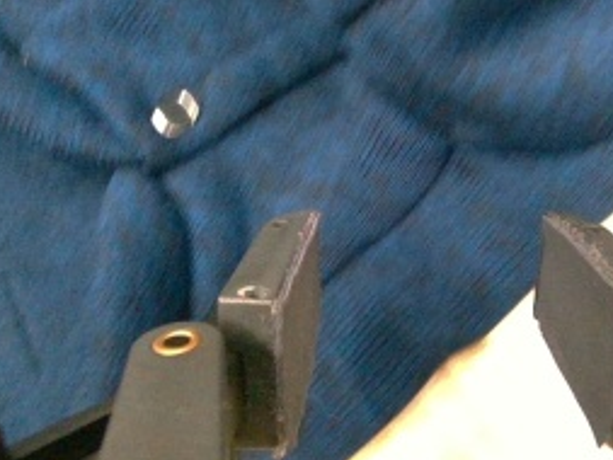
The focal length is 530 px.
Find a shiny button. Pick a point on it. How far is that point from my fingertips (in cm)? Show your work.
Where the fingertips would meet: pixel (418, 241), depth ≈ 11.2 cm
Shiny button: pixel (173, 110), depth ≈ 14.3 cm
Forward = object depth - fingertip depth = 14.3 - 11.2 = 3.1 cm
Right of the fingertips ≈ -6.4 cm
Down from the fingertips ≈ -3.4 cm
Straight-line distance = √(forward² + right² + down²) = √(3.1² + (-6.4)² + (-3.4)²) = 7.9 cm
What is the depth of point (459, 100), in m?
0.138
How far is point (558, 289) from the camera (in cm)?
9.0
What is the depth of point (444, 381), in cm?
12.8
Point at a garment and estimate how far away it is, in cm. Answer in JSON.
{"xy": [289, 66], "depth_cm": 15.2}
